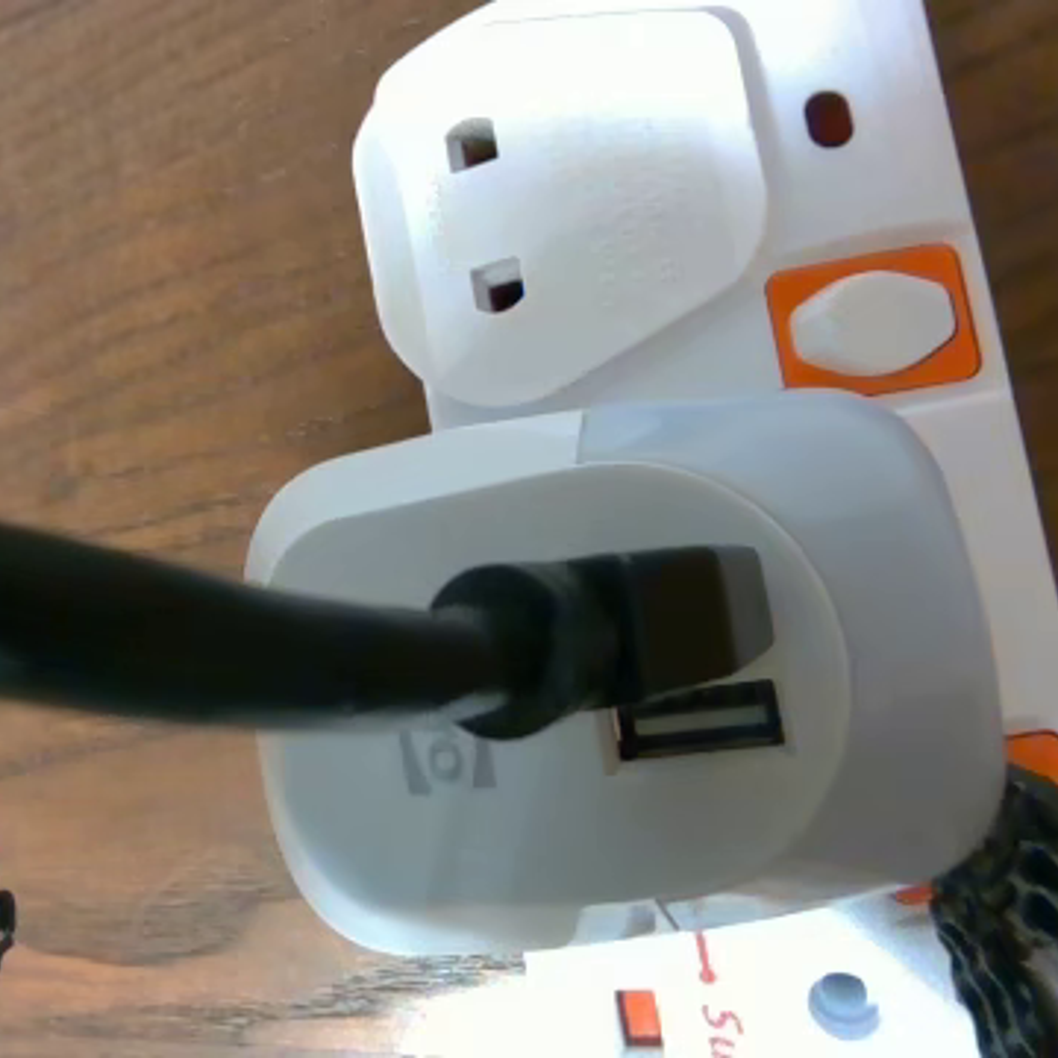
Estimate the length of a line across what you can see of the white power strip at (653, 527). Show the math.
True size ≈ 8.3 cm
Edges: (260, 527), (1038, 527)
Size in pixels = 1038 - 260 = 778 px
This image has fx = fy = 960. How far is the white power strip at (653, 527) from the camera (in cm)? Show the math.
Distance from the camera = focal length × true size / size in pixels = 960 × 8.3 / 778 = 10.2 cm
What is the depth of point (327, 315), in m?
0.156
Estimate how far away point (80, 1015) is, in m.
0.173
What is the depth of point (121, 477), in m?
0.170
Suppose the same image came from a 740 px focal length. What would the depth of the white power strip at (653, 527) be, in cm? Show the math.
Distance from the camera = focal length × true size / size in pixels = 740 × 8.3 / 778 = 7.9 cm
